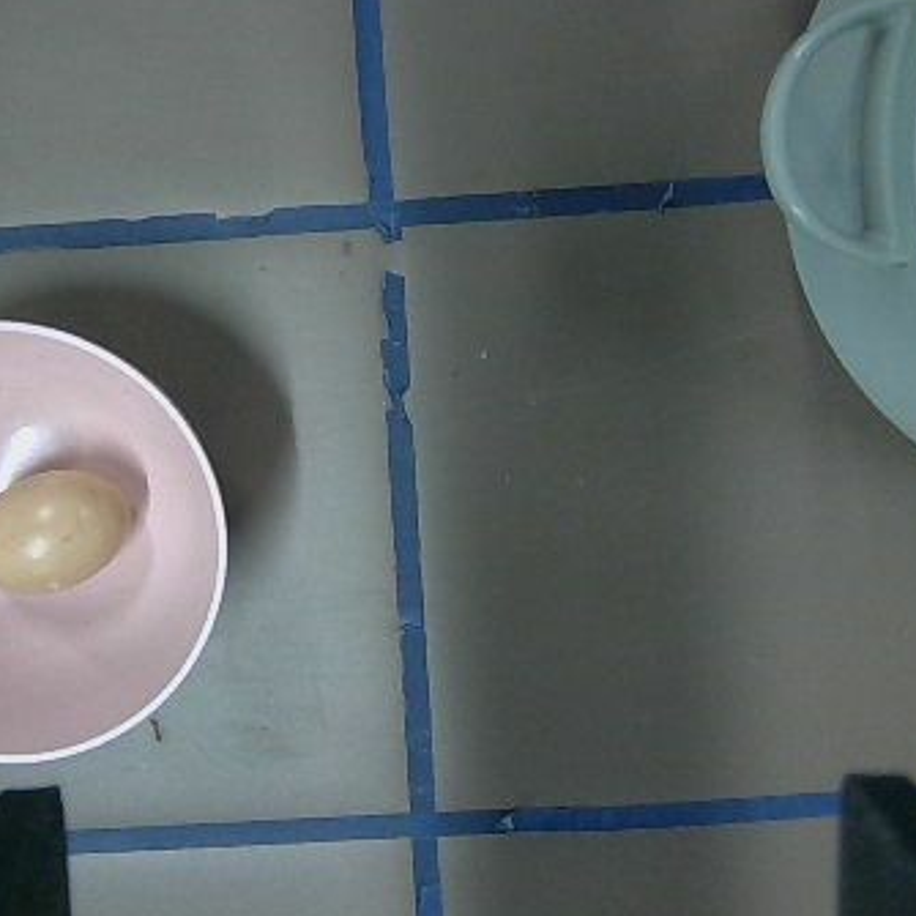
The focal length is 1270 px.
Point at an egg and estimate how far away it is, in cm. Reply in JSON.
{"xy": [50, 529], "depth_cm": 44.7}
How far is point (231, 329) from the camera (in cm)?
47.8
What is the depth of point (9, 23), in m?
0.468
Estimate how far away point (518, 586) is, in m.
0.484
